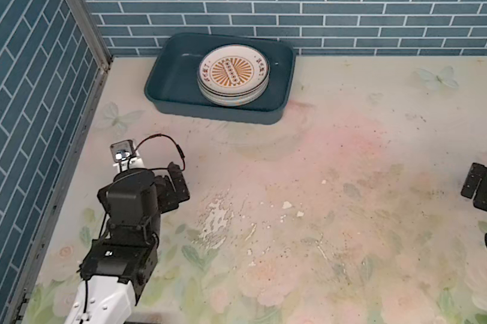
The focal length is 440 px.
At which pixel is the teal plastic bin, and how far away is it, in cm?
(174, 93), 116.3 cm
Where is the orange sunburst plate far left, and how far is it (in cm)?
(231, 75), 113.0 cm
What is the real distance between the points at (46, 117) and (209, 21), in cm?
46.0
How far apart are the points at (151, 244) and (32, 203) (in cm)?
49.0
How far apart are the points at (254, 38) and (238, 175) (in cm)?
41.4
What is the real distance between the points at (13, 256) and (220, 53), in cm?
63.8
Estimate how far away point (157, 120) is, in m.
1.11
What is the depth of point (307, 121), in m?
1.11
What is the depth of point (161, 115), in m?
1.12
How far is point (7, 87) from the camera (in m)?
0.86
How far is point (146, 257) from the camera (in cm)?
60.6
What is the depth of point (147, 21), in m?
1.20
